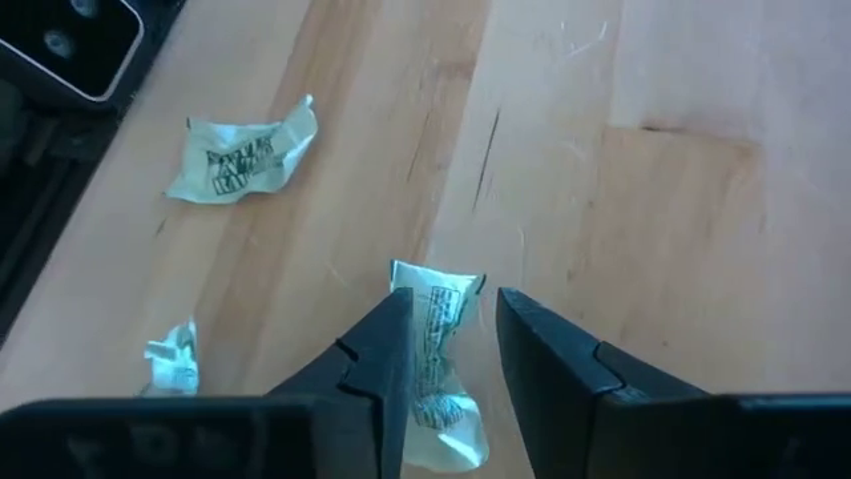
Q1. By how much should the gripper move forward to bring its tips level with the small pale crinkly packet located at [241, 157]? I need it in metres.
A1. 0.06 m

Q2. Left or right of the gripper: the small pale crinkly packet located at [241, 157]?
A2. Left

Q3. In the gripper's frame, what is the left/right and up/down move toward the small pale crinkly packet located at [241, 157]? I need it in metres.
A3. 0.07 m left; 0.03 m up

